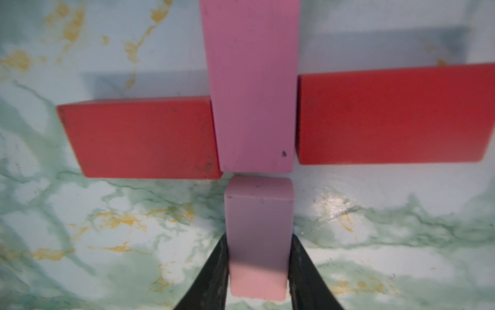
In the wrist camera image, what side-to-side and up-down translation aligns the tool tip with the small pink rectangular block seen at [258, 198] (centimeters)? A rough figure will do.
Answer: right by 0, up by 4
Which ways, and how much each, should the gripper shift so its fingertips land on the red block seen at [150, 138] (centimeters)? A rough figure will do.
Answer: left by 4, up by 6, back by 0
